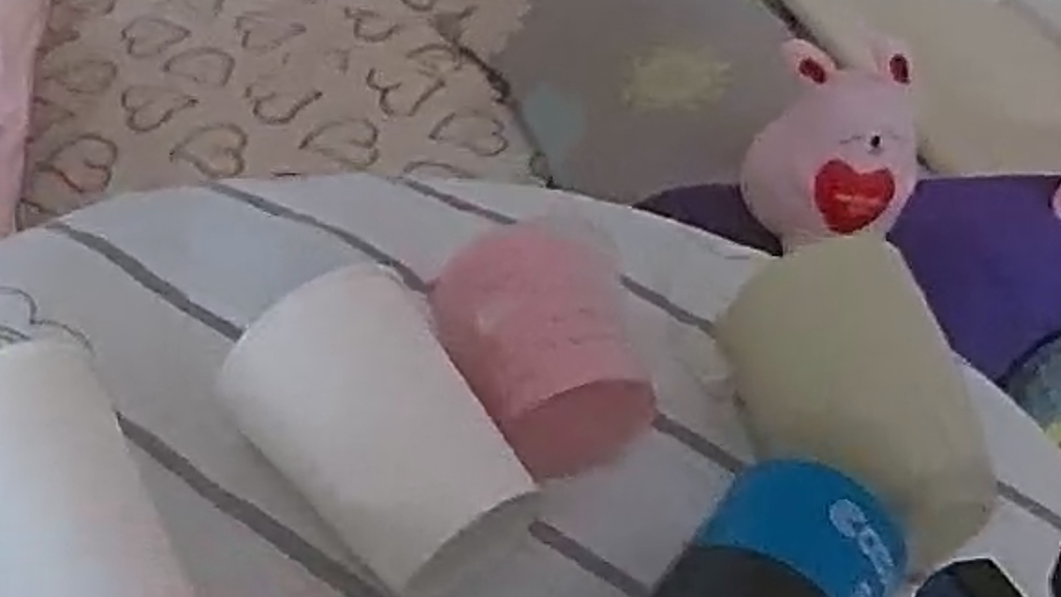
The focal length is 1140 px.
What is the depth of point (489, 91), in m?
1.369
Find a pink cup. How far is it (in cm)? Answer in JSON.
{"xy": [531, 316], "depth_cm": 36.4}
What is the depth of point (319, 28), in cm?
144.9
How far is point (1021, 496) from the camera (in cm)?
39.3
